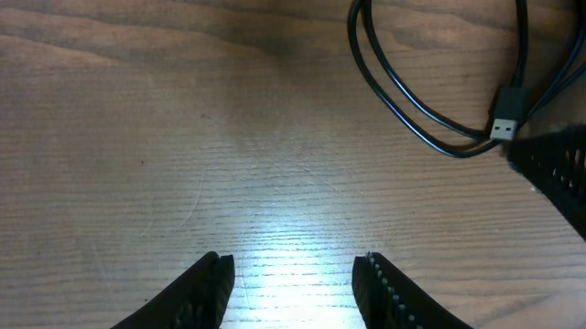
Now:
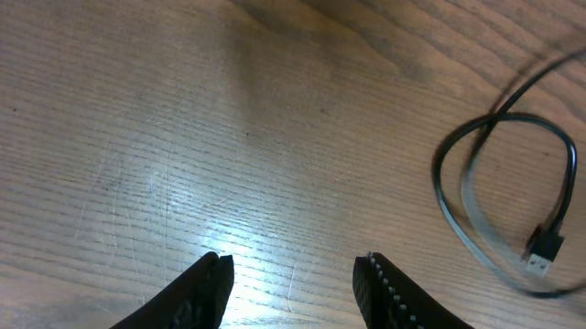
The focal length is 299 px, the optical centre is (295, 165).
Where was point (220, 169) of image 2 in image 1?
[131, 203]
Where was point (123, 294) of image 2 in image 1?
out of view
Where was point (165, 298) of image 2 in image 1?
on the gripper
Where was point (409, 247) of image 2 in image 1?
[355, 220]
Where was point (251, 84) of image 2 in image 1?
[127, 116]
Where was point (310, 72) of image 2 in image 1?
[176, 85]
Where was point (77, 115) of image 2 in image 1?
out of view
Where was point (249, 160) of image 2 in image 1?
[154, 185]
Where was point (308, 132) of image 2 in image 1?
[198, 141]
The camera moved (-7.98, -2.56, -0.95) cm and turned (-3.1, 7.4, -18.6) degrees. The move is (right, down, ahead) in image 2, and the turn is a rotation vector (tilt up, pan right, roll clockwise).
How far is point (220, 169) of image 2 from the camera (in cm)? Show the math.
Same point in image 1: (131, 203)
Lens distortion: small
Corrected for the turn = (131, 203) rotated by (3.1, -7.4, 18.6) degrees = (76, 124)
Shift in x = 76 - 220 = -144 px
Pixels from centre = 76 - 295 = -219 px
Depth = (focal length * move right - pixels from centre * move ahead) / shift = (299 * (-7.98) - (-219) * (-0.95)) / (-144) = (-2386.02 - 208.05) / (-144) = -2594.07 / (-144) = 18.0 cm
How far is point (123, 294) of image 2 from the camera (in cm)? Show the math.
Same point in image 1: out of view, so can't triangulate
Depth ≈ 19.0 cm
